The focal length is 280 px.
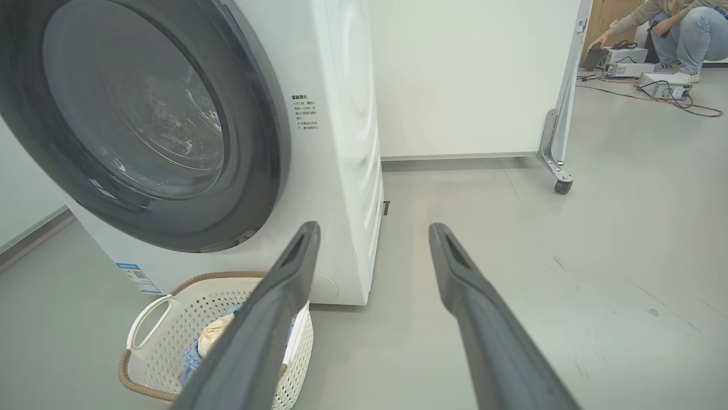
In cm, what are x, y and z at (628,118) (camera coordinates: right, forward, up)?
(135.8, 136.2, 42.8)

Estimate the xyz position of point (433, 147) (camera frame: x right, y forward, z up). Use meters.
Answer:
(0.268, 1.038, 0.204)

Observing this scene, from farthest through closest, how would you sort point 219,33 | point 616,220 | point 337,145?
point 616,220
point 337,145
point 219,33

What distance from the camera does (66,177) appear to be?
1.477ft

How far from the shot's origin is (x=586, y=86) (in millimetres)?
1898

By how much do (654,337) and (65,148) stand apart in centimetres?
108.9

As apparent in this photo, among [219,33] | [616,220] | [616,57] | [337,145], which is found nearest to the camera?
[219,33]

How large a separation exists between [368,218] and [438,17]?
0.64 meters

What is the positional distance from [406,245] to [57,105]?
0.75 metres

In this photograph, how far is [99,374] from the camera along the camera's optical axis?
1.769ft

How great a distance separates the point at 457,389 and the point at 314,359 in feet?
0.87

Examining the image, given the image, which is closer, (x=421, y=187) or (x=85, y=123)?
(x=85, y=123)

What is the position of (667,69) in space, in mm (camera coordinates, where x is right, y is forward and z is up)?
(2306, 1957, 1001)

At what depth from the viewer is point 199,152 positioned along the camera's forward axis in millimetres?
443

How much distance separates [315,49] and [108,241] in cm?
60.4

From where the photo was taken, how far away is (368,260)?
2.034 feet

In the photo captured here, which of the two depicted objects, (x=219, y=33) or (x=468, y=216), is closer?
(x=219, y=33)

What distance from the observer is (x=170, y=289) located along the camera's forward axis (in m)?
0.65

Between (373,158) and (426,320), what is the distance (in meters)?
0.39

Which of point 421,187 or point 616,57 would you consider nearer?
point 421,187

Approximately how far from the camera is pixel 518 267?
0.67 metres

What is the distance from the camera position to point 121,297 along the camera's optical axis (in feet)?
2.32

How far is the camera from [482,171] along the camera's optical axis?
3.524ft
